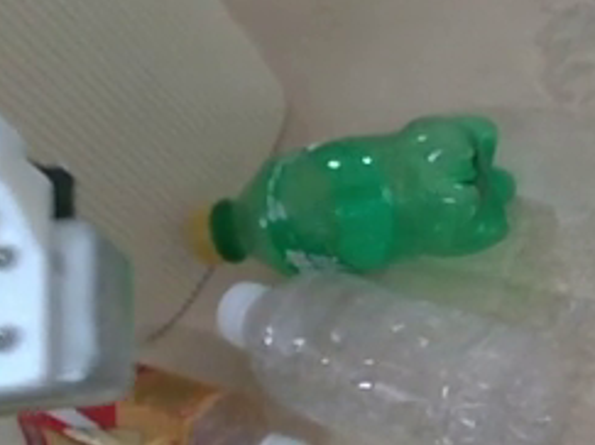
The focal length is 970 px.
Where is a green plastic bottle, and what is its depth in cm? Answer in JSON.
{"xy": [370, 201], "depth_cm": 42.0}
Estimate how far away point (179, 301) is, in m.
0.508
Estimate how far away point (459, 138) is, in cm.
41.1
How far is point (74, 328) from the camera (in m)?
0.223
